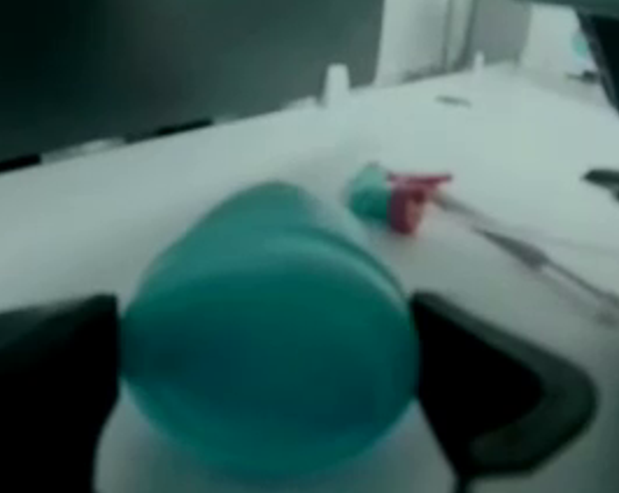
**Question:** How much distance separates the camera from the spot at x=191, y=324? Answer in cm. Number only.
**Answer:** 7.5

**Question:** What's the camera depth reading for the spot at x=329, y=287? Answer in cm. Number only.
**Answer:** 7.4

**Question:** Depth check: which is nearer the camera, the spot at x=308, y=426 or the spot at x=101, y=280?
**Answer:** spot at x=308, y=426

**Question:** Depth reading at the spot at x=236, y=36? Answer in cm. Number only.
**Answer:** 30.5

